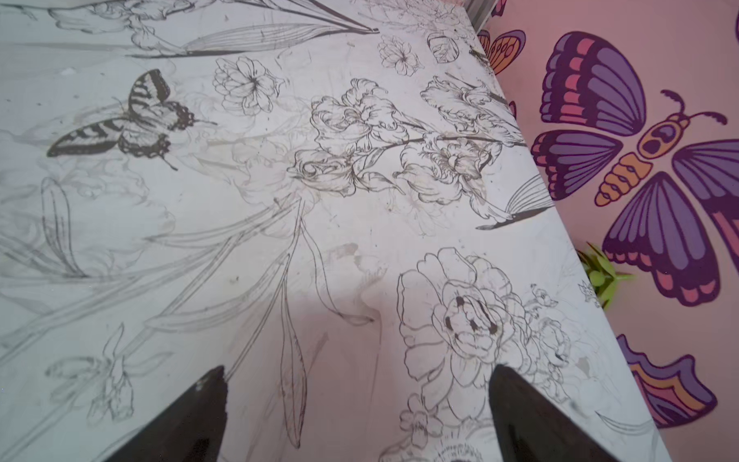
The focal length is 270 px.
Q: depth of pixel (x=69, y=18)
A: 0.197 meters.
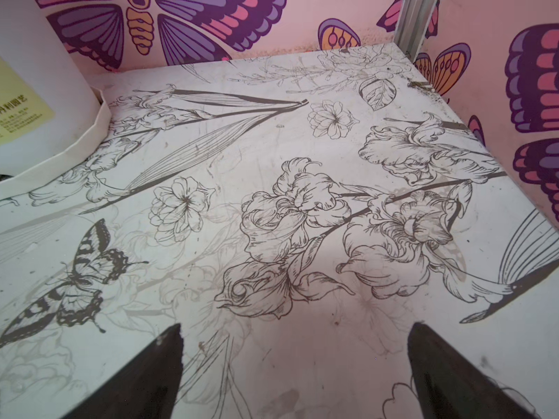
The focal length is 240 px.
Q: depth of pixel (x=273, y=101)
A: 0.288 meters.
